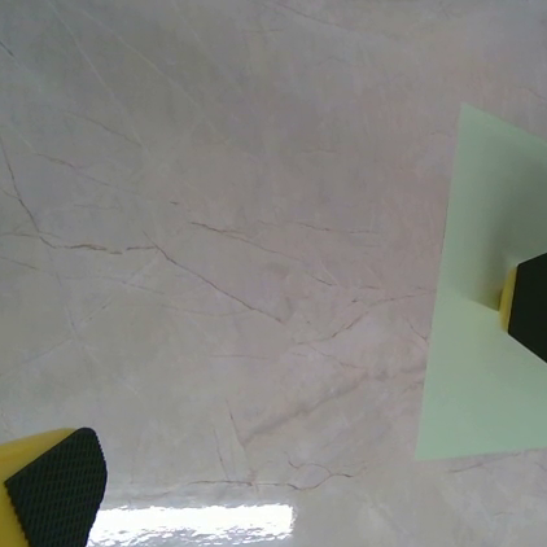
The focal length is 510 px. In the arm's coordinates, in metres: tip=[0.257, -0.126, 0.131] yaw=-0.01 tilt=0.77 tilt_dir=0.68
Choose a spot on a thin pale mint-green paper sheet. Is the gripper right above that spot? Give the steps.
Thin pale mint-green paper sheet: pixel (526, 197)
Going straight down, the gripper lands at: (158, 359)
Error right in the image ≈ 0.214 m
Error up in the image ≈ 0.072 m
Image right, in the arm's axes = (cos(yaw), sin(yaw)) = (cos(-0.01), sin(-0.01)) = (1.000, -0.010)
Image up, in the arm's axes = (-sin(yaw), cos(yaw)) = (0.010, 1.000)
Move = error right · image right + error up · image up = 0.214 · (1.000, -0.010) + 0.072 · (0.010, 1.000) = (0.215, 0.070) m
New position = tip + move = (0.257, -0.126) + (0.215, 0.070) = (0.472, -0.056) m
Distance to move = √(0.215² + 0.070²) = 0.226 m
Lined up (within 0.02 m)? 0.226 ≥ 0.02, so no
